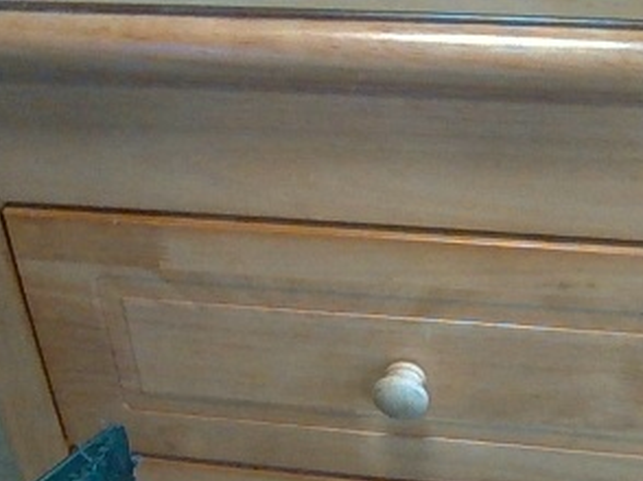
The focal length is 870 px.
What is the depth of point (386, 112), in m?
0.326
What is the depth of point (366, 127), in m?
0.330
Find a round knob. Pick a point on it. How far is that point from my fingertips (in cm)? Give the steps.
Where the fingertips would meet: at (472, 448), depth ~ 10.0 cm
Round knob: at (399, 394), depth ~ 38.5 cm
Ahead = object depth - fingertip depth = 38.5 - 10.0 = 28.5 cm
Right of the fingertips ~ -1.0 cm
Down from the fingertips ~ 4.0 cm
Total distance = sqrt(ahead**2 + right**2 + down**2) = sqrt(28.5**2 + (-1.0)**2 + 4.0**2) = 28.8 cm
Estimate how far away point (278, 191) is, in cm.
35.3
